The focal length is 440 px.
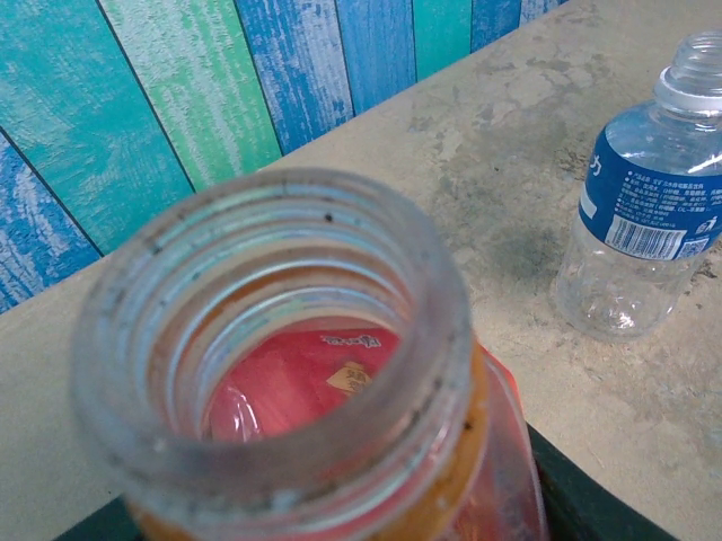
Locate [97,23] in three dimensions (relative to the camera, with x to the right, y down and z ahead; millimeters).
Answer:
(-180, -168, 296)

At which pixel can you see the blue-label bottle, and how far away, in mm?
[643,214], 191 mm

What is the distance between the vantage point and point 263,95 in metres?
0.40

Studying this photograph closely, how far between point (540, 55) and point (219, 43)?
1.176 feet

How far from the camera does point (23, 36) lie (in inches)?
10.84

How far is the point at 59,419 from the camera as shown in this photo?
0.27m

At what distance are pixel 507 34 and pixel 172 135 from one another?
0.45 meters

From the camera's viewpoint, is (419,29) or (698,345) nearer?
(698,345)

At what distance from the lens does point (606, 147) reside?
19.7 cm

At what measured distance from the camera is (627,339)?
0.846ft

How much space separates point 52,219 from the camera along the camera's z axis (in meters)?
0.34

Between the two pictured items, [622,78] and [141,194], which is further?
[622,78]

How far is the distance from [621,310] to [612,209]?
0.07 m

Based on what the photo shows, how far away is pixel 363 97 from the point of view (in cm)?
47.6

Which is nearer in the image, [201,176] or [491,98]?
[201,176]

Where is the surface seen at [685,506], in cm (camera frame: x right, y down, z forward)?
(14.9, 10.9, 20.1)

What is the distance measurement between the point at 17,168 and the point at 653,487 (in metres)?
0.43

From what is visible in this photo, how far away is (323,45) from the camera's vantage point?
413mm
